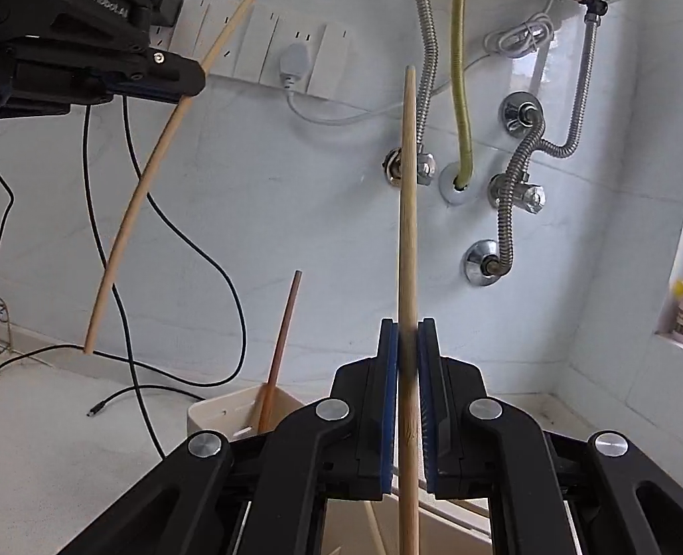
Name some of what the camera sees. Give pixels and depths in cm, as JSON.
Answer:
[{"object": "brown chopstick", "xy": [281, 344], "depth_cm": 29.1}]

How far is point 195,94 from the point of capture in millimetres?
184

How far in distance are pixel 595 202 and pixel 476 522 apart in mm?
538

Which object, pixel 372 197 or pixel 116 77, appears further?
pixel 372 197

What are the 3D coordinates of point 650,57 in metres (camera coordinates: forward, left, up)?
(0.445, -0.491, 0.350)

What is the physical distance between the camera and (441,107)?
0.45m

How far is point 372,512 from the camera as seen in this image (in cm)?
20.1

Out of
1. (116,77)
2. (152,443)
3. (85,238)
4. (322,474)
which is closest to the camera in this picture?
(322,474)

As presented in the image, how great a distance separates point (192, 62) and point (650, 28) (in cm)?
70.7

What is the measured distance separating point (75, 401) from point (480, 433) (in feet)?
1.70

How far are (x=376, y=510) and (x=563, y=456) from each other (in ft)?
0.54

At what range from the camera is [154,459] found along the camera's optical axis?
1.244 feet

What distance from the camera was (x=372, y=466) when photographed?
73mm

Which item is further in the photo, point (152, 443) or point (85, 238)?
point (85, 238)

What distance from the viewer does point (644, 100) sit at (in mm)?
470

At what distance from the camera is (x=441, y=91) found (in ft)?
1.45

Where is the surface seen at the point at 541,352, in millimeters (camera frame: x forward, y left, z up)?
(597, -317, -129)

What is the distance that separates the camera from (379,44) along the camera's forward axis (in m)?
0.42
